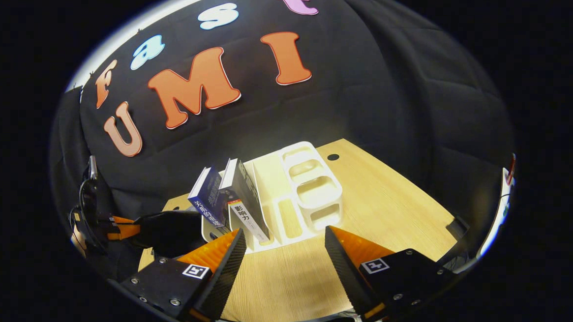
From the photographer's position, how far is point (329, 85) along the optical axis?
58.8 centimetres

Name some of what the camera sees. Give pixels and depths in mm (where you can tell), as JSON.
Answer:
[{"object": "bookshelf", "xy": [312, 185], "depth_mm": 354}, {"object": "bag", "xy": [169, 232]}]

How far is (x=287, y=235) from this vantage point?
37.6 cm

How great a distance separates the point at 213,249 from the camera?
3.72 inches

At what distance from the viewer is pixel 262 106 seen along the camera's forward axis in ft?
1.936

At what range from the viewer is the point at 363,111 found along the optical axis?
69.0 centimetres

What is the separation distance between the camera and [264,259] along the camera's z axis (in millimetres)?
321

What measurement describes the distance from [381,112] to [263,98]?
622 mm

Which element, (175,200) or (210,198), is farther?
(175,200)

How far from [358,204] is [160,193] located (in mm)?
1010

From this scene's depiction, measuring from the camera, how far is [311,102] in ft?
2.039

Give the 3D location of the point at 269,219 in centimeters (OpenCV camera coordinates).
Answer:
(-4.9, 20.0, 44.7)

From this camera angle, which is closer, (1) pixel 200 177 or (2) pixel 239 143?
(1) pixel 200 177

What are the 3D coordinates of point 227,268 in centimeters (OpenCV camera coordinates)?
(-3.9, 8.3, 7.8)

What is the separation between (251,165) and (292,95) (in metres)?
0.371

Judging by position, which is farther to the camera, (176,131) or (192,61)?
(176,131)

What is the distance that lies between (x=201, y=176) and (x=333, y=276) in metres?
0.405

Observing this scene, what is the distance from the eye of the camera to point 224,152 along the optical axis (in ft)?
2.177
